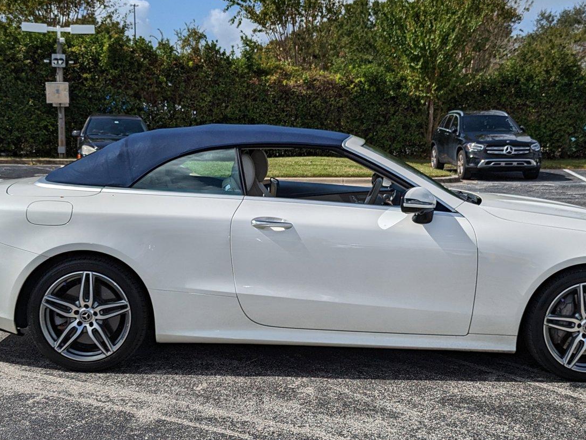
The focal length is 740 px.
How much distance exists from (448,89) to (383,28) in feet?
9.17

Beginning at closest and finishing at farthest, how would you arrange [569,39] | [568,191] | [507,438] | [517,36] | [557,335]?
[507,438] → [557,335] → [568,191] → [517,36] → [569,39]

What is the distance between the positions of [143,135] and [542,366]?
2909 mm

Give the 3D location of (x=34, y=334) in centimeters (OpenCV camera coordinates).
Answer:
(-156, 69, 450)

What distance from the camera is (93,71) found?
2283cm

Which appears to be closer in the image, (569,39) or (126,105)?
(126,105)

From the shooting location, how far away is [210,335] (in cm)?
447

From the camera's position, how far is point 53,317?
4.52 metres

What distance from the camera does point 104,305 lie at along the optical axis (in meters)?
4.49

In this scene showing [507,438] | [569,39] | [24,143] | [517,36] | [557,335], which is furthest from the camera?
[569,39]

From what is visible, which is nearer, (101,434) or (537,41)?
(101,434)

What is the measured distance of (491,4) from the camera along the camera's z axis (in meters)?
34.4

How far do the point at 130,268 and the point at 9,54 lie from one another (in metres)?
19.7

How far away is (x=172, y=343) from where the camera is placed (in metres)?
4.91

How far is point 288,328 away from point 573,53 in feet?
80.6

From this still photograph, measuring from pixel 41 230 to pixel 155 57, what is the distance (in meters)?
19.5

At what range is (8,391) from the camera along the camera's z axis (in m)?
4.20

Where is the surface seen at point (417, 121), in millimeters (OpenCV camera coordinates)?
(4035, -3179, 24079)

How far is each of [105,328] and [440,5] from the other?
65.7 ft

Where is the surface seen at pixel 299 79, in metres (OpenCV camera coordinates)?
(0.21, -4.51, 23.96)

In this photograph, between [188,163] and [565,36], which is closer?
[188,163]

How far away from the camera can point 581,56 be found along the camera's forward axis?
61501mm

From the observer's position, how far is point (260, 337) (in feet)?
14.6
